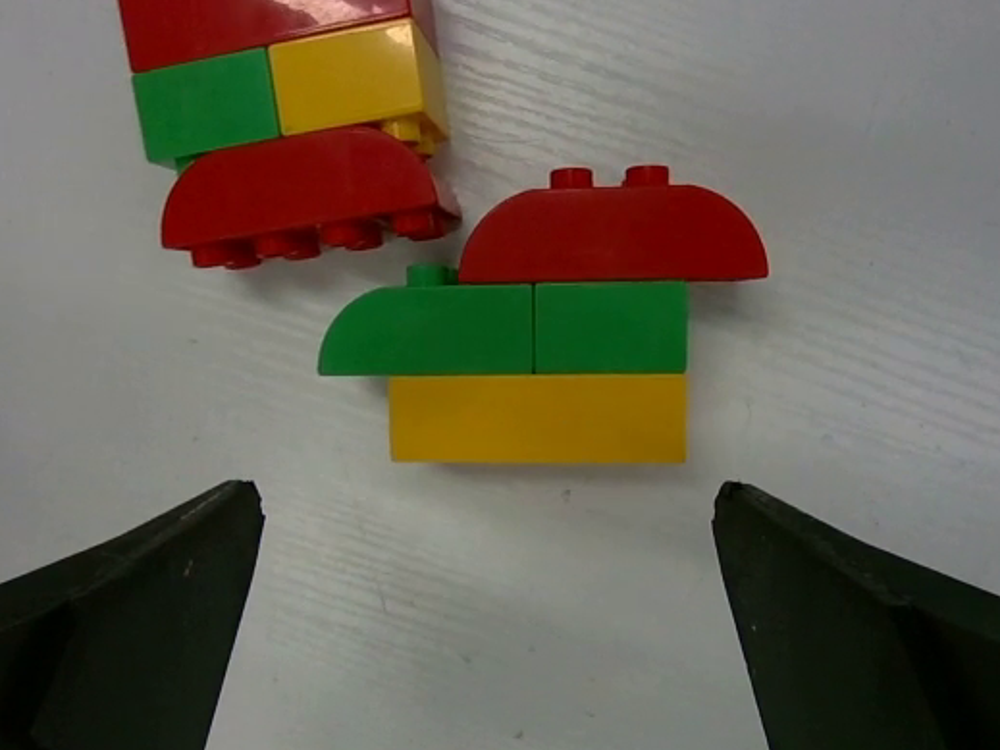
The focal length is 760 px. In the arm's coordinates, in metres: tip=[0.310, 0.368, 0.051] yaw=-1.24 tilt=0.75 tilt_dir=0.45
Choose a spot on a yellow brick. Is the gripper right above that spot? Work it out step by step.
Yellow brick: pixel (447, 417)
Where the gripper would land: (507, 455)
Offset right in the image: about -0.010 m
Offset up in the image: about 0.014 m
Image right, in the arm's axes = (cos(yaw), sin(yaw)) = (cos(-1.24), sin(-1.24)) = (0.325, -0.946)
Image up, in the arm's axes = (-sin(yaw), cos(yaw)) = (0.946, 0.325)
Move = offset right * image right + offset up * image up = -0.010 * (0.325, -0.946) + 0.014 * (0.946, 0.325) = (0.010, 0.014) m
New position = tip + move = (0.310, 0.368) + (0.010, 0.014) = (0.320, 0.382) m
Length of the move = sqrt(0.010^2 + 0.014^2) = 0.017 m
Lined up (within 0.02 m)? 0.017 < 0.02, so yes
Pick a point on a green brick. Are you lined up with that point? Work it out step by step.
Green brick: pixel (598, 328)
Where the gripper would land: (507, 455)
Offset right in the image: about 0.022 m
Offset up in the image: about 0.033 m
Image right, in the arm's axes = (cos(yaw), sin(yaw)) = (cos(-1.24), sin(-1.24)) = (0.325, -0.946)
Image up, in the arm's axes = (-sin(yaw), cos(yaw)) = (0.946, 0.325)
Move = offset right * image right + offset up * image up = 0.022 * (0.325, -0.946) + 0.033 * (0.946, 0.325) = (0.038, -0.010) m
New position = tip + move = (0.310, 0.368) + (0.038, -0.010) = (0.348, 0.358) m
Length of the move = sqrt(0.038^2 + (-0.010)^2) = 0.039 m
Lined up (within 0.02 m)? 0.039 >= 0.02, so no
